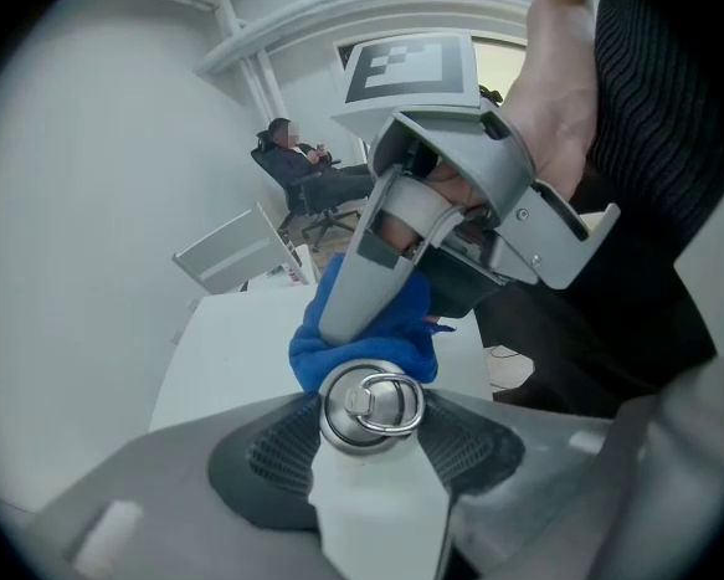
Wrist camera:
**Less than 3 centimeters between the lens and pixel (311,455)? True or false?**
false

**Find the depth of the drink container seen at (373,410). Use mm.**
Relative to the camera, the drink container seen at (373,410) sits at a depth of 64 millimeters.

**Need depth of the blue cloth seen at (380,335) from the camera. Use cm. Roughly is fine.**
From where the picture was taken, the blue cloth seen at (380,335) is about 12 centimeters away.

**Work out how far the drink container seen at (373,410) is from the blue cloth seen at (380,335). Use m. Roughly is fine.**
The drink container seen at (373,410) and the blue cloth seen at (380,335) sit about 0.06 meters from each other.

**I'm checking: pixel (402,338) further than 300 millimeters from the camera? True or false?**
false

